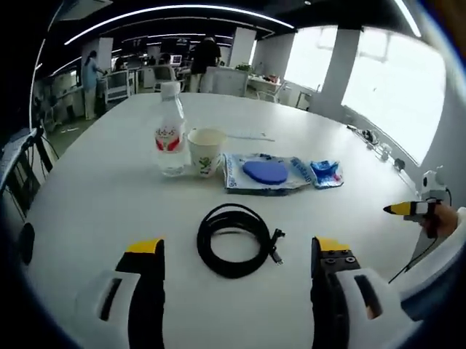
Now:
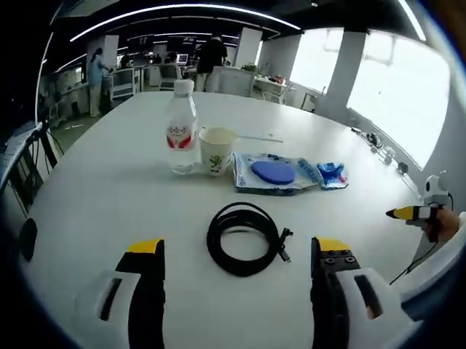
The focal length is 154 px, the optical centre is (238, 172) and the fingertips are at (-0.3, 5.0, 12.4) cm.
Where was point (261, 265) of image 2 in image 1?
[252, 267]
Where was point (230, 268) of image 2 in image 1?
[220, 270]
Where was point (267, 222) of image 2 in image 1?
[258, 223]
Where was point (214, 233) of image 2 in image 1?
[204, 234]
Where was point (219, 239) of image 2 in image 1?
[209, 241]
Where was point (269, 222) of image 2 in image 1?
[260, 223]
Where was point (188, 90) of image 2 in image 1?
[174, 93]
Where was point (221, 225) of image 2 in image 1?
[212, 226]
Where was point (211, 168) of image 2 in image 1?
[201, 169]
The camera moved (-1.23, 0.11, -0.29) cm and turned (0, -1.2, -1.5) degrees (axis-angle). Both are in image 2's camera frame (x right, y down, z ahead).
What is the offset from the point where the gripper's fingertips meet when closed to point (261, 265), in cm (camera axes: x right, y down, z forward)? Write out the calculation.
In image 1: (252, 267)
Lens distortion: too large to triangulate
Depth ≈ 17.9 cm
Right of the camera ≈ 3.1 cm
Down from the camera ≈ 12.6 cm
From the fingertips = (right, down, depth) - fingertips = (3.1, 12.6, 17.9) - (-0.3, 5.0, 12.4) = (3.4, 7.6, 5.5) cm
Between the fingers? no
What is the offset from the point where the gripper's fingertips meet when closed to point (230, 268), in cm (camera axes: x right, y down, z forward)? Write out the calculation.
In image 1: (220, 270)
Lens distortion: too large to triangulate
Depth ≈ 17.3 cm
Right of the camera ≈ -1.0 cm
Down from the camera ≈ 12.5 cm
From the fingertips = (right, down, depth) - fingertips = (-1.0, 12.5, 17.3) - (-0.3, 5.0, 12.4) = (-0.7, 7.5, 4.9) cm
Between the fingers? no
